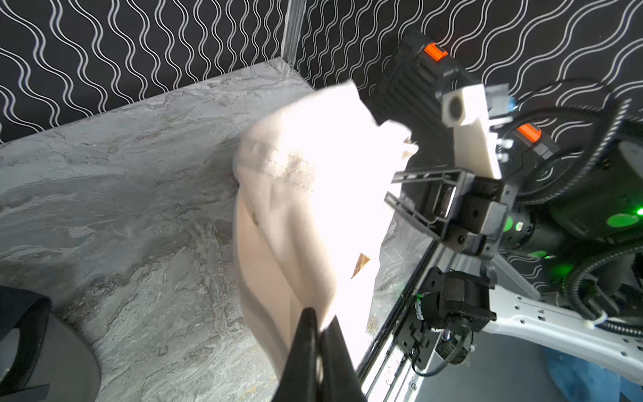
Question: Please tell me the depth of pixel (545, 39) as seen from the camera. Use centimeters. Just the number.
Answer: 38

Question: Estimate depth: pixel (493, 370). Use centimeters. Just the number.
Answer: 49

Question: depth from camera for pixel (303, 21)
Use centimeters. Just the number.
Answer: 71

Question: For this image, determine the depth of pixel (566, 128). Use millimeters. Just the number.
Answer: 420

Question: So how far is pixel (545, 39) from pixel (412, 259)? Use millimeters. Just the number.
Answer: 451

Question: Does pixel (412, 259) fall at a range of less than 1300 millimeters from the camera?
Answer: yep

